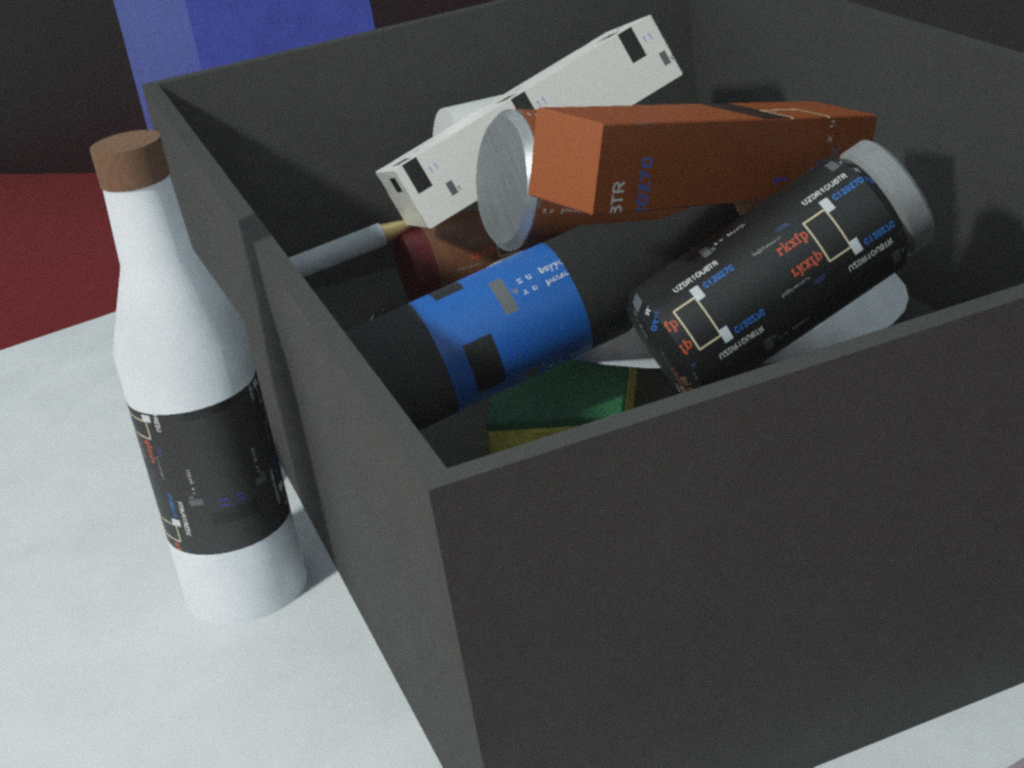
Q: Estimate how far the jar at (782, 267) lies from the bottle at (525, 312) in the physical scene. Tell me briefly.
A: Looks like 126 mm.
Q: Give the depth of the jar at (782, 267) relative to the camera. Tell me briefly.
A: Roughly 696 mm from the viewpoint.
Q: What's the range from the camera to the bottle at (525, 312)? Tell me briefly.
A: 733 mm or so.
Q: Which one's further back, pixel (668, 743) or the box at (569, 82)? Tell me briefly.
A: The box at (569, 82) is deeper.
Q: How far off is pixel (427, 698) from whoever took this picture? Tell me briefly.
A: Looks like 589 mm.
Q: Tell me how far into the scene pixel (816, 187) sits, measured from the camera. Tell me briefly.
A: It's roughly 707 mm from the lens.
